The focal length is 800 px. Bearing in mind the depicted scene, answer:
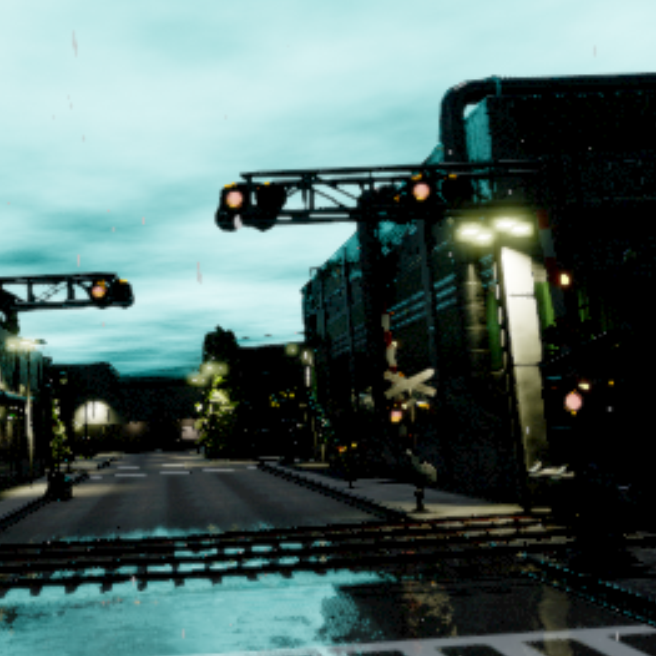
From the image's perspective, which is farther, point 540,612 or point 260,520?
point 260,520

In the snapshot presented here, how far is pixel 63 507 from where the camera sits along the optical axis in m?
39.5

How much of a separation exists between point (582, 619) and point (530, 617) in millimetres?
843

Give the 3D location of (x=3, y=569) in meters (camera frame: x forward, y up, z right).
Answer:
(19.26, -6.25, -8.29)

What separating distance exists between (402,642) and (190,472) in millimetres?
55125

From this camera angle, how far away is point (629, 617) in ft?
49.1

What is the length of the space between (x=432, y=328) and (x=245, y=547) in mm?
17658

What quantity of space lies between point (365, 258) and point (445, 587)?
28.2m

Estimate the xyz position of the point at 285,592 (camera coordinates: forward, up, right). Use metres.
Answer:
(17.60, -5.84, -1.05)

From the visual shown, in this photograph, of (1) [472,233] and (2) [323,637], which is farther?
(1) [472,233]

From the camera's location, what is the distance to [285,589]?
1787cm

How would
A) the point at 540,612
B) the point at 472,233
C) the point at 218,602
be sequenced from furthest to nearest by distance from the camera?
the point at 472,233, the point at 218,602, the point at 540,612

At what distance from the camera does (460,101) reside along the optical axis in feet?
104

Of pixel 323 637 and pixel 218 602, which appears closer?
pixel 323 637

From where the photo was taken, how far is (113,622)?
49.6ft

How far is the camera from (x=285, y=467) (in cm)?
6275

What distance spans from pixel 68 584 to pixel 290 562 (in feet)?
18.5

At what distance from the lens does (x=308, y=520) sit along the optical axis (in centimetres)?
3059

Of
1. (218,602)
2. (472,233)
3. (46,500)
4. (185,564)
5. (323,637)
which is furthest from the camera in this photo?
(46,500)

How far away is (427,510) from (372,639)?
52.2 feet

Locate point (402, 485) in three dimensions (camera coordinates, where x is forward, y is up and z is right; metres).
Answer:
(41.63, -8.08, 3.40)

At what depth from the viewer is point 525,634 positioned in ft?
45.8

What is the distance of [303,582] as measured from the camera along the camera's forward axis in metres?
18.2
